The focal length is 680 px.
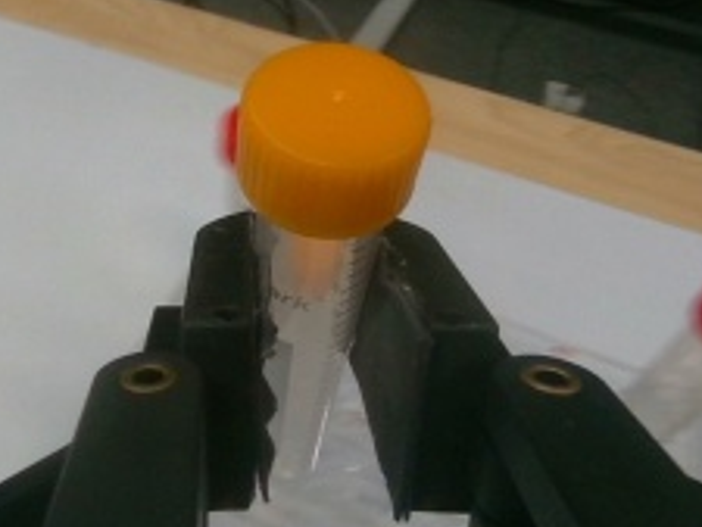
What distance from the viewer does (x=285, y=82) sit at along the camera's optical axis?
0.059 metres

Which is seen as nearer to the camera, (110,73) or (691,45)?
(110,73)

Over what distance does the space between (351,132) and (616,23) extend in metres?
1.871

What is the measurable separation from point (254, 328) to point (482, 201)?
291 mm

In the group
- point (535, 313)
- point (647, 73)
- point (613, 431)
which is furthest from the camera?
point (647, 73)

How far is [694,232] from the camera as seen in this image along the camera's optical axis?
0.364 meters

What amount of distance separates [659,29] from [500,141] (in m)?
1.532

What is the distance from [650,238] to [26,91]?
0.338m

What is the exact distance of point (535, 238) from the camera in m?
0.344

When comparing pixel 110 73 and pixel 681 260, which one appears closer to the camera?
pixel 681 260

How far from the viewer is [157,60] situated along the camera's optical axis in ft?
1.397

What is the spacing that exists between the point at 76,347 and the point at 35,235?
0.221ft

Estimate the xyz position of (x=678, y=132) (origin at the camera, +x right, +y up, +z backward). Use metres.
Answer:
(0.644, 0.264, -1.461)

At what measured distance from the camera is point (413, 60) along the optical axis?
1.511 m

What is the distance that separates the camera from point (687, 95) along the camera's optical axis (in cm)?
155.4

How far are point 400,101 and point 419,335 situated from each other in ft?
0.094

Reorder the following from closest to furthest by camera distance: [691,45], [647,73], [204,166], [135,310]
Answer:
[135,310] → [204,166] → [647,73] → [691,45]

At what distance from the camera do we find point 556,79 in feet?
5.037

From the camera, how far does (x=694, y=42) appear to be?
5.598ft

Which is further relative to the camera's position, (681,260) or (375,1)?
(375,1)

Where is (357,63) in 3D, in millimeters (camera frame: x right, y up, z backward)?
(0, 18, -61)

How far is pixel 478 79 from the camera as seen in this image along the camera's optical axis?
4.925 feet

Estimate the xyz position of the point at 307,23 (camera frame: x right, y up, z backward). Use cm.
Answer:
(-10.4, 56.1, -156.5)
